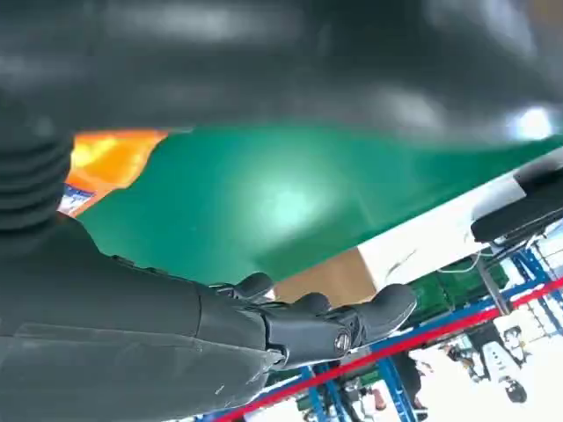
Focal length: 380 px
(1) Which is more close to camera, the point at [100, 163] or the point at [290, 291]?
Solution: the point at [100, 163]
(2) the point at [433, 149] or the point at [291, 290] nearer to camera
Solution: the point at [433, 149]
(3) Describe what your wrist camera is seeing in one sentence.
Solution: A dark robotic hand reaches over a shiny green surface with an orange item at the left, while blue and red bars and a bright, cluttered area show at the lower right.
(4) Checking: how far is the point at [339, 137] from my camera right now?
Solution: about 0.468 metres
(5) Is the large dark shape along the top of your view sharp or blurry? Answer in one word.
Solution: Blurry
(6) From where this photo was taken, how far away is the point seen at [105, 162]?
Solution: about 0.333 metres
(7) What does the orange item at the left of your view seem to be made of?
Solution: It seems to be made of shiny, flexible plastic, like packaging film.
